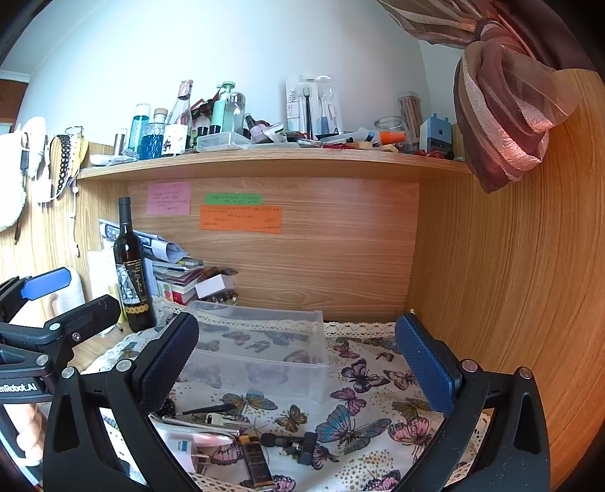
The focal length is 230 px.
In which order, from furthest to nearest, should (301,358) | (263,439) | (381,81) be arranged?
(381,81) → (301,358) → (263,439)

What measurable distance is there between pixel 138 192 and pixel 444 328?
789mm

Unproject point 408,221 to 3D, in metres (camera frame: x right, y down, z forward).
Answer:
(0.256, -0.068, 0.491)

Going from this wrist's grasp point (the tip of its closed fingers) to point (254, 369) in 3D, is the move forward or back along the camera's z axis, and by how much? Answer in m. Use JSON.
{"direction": "forward", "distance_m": 0.150}

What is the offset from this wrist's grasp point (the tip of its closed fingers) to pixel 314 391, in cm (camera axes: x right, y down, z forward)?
(2.4, 15.9, 15.5)

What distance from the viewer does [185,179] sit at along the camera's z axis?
521mm

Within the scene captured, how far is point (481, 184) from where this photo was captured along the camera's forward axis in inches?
7.29

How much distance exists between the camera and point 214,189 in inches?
20.52

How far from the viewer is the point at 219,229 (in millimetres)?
542

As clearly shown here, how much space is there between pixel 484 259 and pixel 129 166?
0.570 m

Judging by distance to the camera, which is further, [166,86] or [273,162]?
[166,86]

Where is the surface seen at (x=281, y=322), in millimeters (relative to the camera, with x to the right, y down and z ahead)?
(-32, 152, 482)

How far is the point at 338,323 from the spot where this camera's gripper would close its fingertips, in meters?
0.380

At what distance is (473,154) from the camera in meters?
0.170

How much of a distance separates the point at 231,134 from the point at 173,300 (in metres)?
0.380

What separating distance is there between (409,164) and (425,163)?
0.026 metres

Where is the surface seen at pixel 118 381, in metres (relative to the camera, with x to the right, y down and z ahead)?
(-0.055, 0.040, 0.048)

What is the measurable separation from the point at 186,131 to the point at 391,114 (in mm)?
457

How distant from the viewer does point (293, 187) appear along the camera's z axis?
505 mm

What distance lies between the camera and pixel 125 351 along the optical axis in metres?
0.326

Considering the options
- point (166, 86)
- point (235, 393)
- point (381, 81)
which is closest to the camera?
point (235, 393)

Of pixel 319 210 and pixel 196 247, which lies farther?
pixel 196 247

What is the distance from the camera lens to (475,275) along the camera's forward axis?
258 millimetres

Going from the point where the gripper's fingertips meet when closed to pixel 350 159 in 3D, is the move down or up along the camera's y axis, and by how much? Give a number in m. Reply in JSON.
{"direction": "up", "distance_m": 0.155}

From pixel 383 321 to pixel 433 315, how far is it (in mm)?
184

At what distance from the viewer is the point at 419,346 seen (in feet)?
0.260

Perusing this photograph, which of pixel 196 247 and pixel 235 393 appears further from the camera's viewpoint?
pixel 196 247
